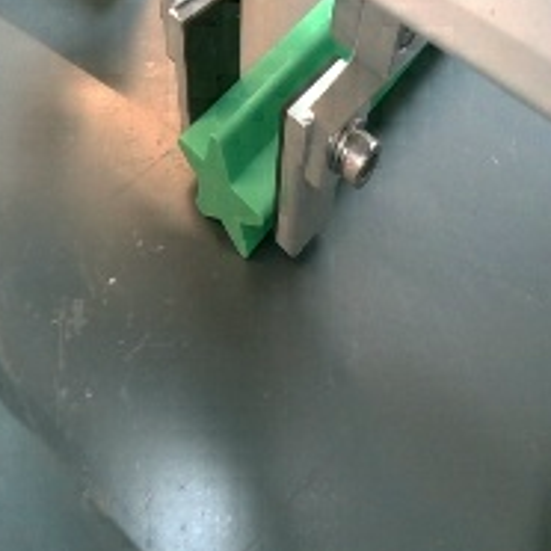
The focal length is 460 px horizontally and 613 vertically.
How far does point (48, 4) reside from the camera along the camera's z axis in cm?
19.6

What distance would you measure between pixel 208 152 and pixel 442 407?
8.4 cm

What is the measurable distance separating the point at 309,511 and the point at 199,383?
0.039 metres

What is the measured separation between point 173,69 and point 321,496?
5.21 inches

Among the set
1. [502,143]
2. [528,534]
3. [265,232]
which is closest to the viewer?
[528,534]

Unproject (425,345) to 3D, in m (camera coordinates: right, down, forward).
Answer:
(0.043, 0.015, 0.139)

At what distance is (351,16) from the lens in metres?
0.106

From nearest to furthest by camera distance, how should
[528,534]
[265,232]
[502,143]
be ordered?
1. [528,534]
2. [265,232]
3. [502,143]

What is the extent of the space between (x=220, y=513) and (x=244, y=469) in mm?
10

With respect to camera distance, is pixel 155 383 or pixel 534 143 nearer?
pixel 155 383

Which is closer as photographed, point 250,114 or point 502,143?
point 250,114

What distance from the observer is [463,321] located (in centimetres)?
14.3

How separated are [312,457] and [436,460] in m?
0.032

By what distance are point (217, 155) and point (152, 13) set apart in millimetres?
99

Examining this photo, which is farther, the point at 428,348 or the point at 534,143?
the point at 534,143

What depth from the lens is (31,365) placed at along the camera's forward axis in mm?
130

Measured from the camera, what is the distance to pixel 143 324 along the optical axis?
0.137 meters

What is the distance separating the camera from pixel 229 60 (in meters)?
0.139

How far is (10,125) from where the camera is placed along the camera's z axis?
167 mm

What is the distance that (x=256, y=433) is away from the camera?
12.6cm

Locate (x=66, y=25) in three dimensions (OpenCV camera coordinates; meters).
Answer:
(-0.091, -0.082, 0.191)

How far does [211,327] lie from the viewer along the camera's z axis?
0.138 metres

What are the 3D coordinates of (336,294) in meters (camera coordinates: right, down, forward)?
(0.018, 0.004, 0.145)
